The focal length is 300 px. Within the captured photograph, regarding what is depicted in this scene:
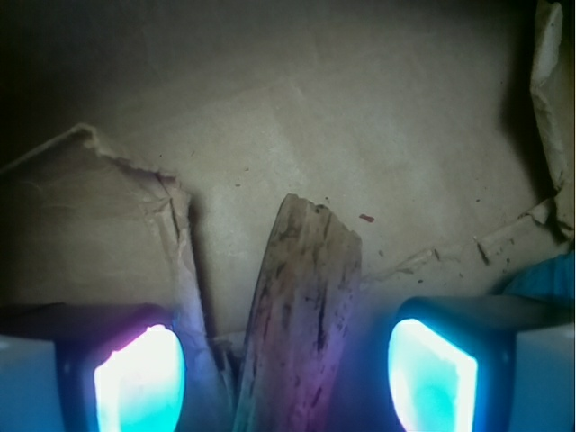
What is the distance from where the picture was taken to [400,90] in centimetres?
8.4

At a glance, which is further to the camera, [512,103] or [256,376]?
[512,103]

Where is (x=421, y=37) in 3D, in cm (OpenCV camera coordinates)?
(4.5, -5.6, 8.6)

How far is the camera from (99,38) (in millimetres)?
67

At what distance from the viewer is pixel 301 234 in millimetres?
69

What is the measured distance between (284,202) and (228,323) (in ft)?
0.107

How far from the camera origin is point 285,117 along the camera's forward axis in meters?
0.080

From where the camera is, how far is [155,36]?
72 mm

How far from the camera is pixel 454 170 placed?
0.082 meters

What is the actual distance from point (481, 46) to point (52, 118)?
0.126 m

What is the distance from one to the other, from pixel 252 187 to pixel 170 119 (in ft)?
0.090

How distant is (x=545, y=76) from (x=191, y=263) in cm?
10.1

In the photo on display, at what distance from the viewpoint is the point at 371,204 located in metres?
0.079

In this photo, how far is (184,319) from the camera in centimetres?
6.7

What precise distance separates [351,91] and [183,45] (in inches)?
1.84

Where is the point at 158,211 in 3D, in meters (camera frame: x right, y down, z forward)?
(-0.027, -0.002, 0.069)

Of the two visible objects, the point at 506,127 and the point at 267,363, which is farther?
the point at 506,127

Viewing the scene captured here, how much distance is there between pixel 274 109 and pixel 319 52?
2.1 cm

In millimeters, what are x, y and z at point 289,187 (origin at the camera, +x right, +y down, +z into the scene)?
(4, -9, 77)

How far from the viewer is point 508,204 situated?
8.2cm
